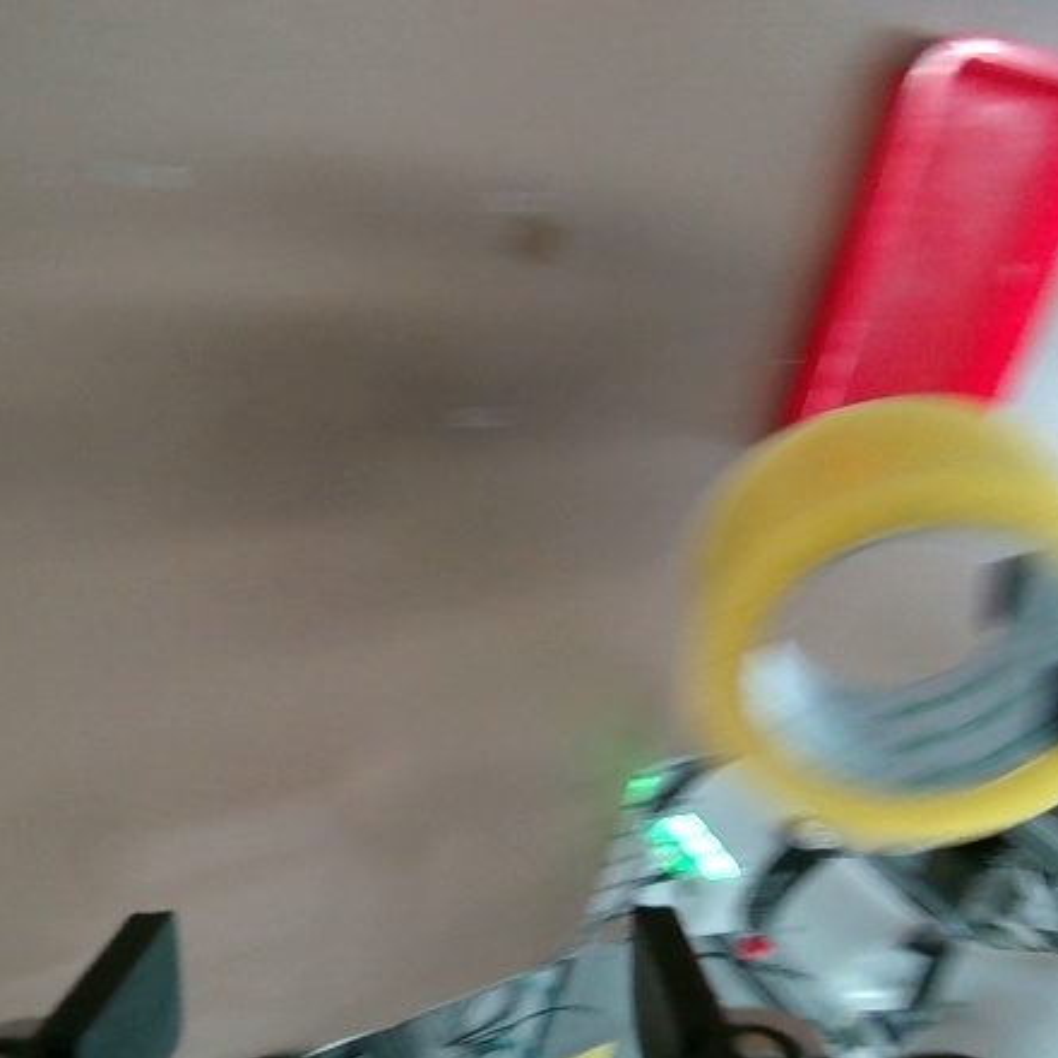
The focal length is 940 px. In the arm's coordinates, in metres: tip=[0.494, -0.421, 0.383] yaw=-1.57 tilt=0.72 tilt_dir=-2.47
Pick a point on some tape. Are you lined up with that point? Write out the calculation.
Tape: at (948, 482)
Spot straight below the gripper: (46, 304)
Error right in the picture: about 0.249 m
Error up in the picture: about -0.019 m
Picture right, in the arm's axes = (cos(yaw), sin(yaw)) = (cos(-1.57), sin(-1.57)) = (0.001, -1.000)
Picture up, in the arm's axes = (-sin(yaw), cos(yaw)) = (1.000, 0.001)
Move = error right * picture right + error up * picture up = 0.249 * (0.001, -1.000) + (-0.019) * (1.000, 0.001) = (-0.019, -0.249) m
New position = tip + move = (0.494, -0.421) + (-0.019, -0.249) = (0.475, -0.670) m
Distance to move = sqrt((-0.019)^2 + (-0.249)^2) = 0.250 m
Lined up (within 0.02 m)? 0.250 >= 0.02, so no
